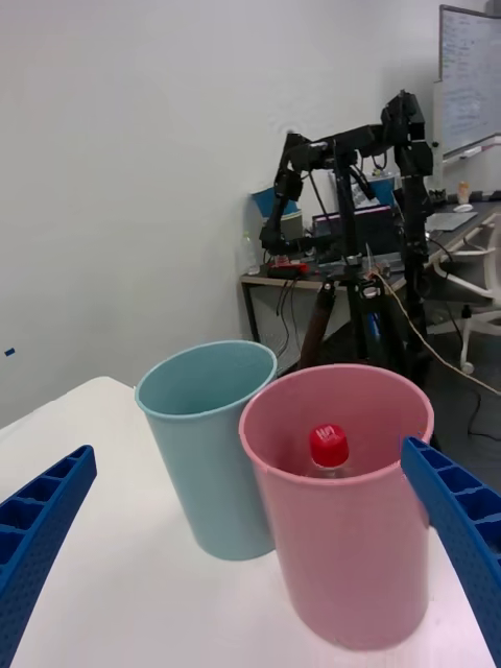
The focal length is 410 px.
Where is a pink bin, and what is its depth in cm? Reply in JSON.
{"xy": [344, 501], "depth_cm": 29.2}
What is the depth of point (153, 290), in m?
1.696
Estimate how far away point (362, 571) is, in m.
0.326
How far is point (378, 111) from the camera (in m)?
2.585
